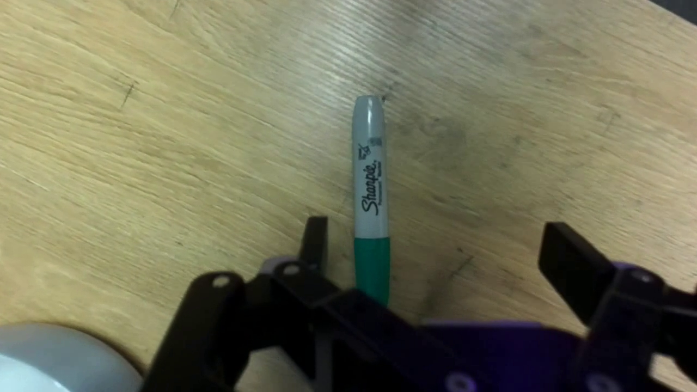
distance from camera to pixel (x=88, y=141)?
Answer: 255 millimeters
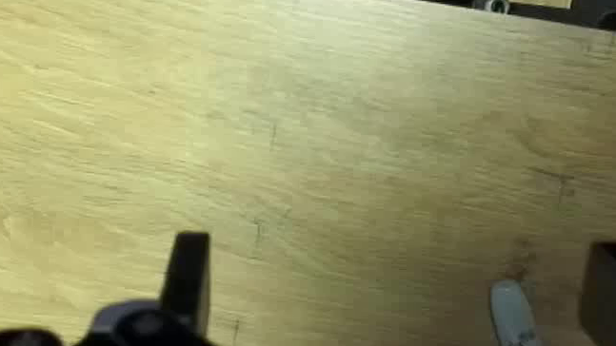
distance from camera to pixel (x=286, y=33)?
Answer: 362 millimeters
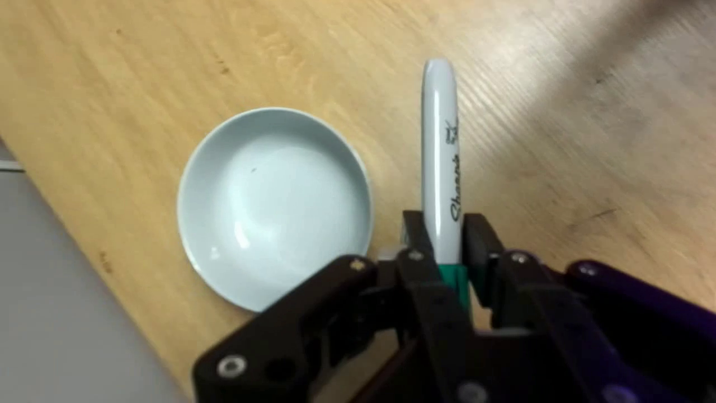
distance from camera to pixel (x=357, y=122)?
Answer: 406 millimeters
